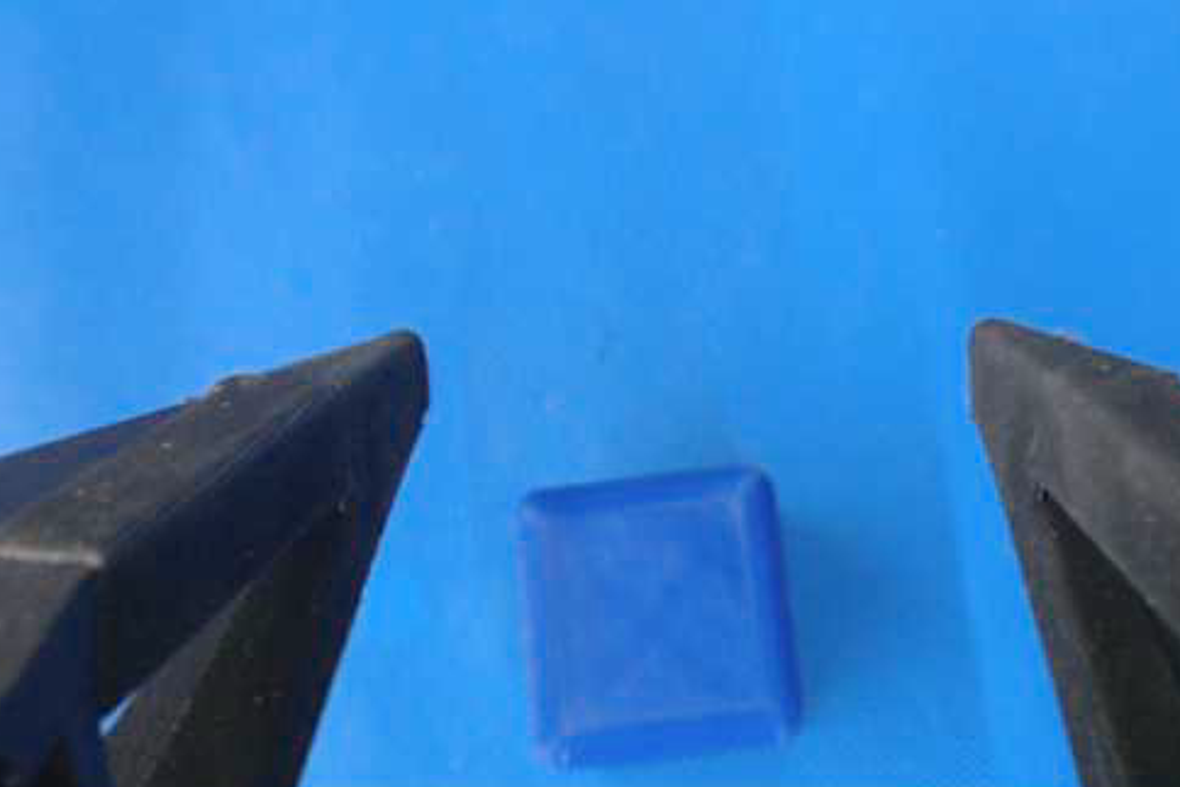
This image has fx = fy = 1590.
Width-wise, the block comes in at 37 millimetres.
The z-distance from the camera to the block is 222 millimetres.
